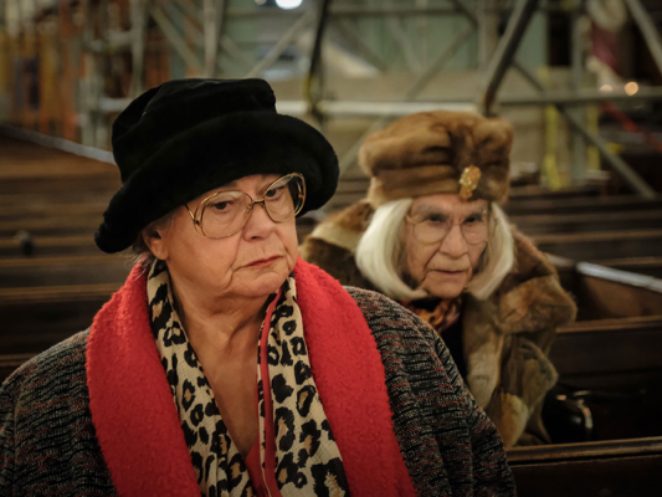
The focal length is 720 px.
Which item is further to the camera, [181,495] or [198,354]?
[198,354]

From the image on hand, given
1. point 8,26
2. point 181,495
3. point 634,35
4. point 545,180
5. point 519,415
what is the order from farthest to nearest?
point 8,26
point 634,35
point 545,180
point 519,415
point 181,495

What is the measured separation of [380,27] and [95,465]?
8.87m

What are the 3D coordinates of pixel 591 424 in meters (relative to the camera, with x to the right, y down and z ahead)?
(0.58, 0.39, 1.63)

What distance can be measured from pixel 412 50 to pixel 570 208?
5.12 meters

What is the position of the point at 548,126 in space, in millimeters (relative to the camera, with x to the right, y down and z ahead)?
(2195, -1236, 7349)

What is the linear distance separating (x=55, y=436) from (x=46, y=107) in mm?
17974

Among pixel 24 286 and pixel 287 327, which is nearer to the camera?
pixel 287 327

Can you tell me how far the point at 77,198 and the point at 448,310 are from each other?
3778mm

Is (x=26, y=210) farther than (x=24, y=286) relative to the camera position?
Yes

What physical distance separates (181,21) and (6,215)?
5.48 meters

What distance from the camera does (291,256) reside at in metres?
1.13

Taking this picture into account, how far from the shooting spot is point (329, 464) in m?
1.03

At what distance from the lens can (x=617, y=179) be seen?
523 centimetres

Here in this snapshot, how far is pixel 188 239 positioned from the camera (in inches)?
43.2

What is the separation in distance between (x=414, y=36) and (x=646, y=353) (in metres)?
7.48

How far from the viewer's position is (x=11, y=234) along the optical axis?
3.74 meters

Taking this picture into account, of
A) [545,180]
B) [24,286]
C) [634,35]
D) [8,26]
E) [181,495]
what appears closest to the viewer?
[181,495]

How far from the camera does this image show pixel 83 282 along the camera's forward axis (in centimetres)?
286

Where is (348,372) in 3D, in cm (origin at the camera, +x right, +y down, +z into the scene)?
(3, 19, 110)

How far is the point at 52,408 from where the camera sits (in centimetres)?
104

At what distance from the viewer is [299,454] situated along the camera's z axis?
1035 millimetres

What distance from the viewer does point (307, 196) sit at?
120 centimetres
